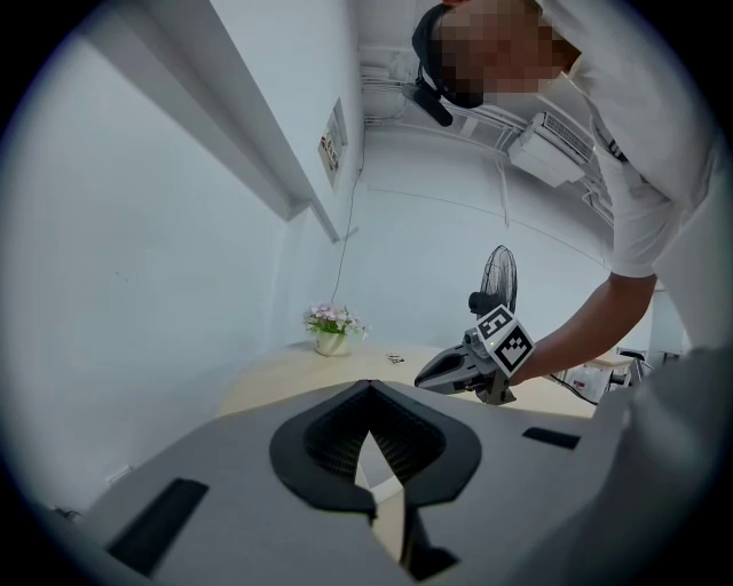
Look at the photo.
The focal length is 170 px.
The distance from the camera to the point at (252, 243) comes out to 2 feet.
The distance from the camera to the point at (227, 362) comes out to 2 feet.
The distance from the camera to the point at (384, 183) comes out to 6 feet.
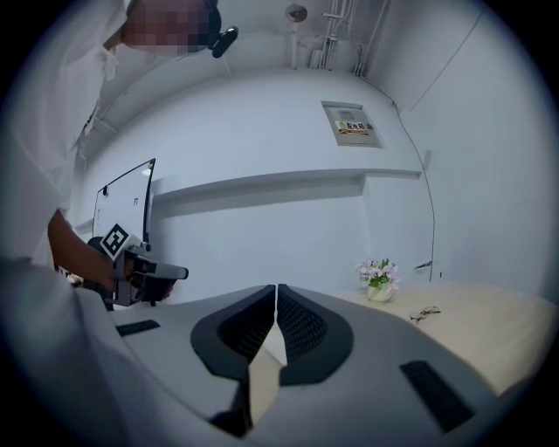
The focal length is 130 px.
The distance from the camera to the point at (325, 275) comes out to 3 feet.
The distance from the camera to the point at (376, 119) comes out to 3 feet.
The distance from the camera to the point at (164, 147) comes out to 3 feet.
